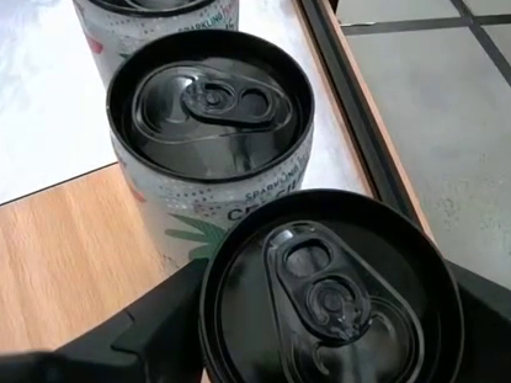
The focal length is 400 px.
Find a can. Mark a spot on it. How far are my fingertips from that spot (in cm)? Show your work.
Where the fingertips would meet: pixel (318, 285), depth ~ 10.9 cm
Can: pixel (212, 99), depth ~ 10.6 cm
Forward = object depth - fingertip depth = 10.6 - 10.9 = -0.3 cm
Right of the fingertips ~ -2.8 cm
Down from the fingertips ~ -5.0 cm
Total distance = sqrt(forward**2 + right**2 + down**2) = sqrt((-0.3)**2 + (-2.8)**2 + (-5.0)**2) = 5.7 cm
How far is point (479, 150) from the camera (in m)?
1.491
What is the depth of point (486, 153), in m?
1.488
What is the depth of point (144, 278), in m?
0.239
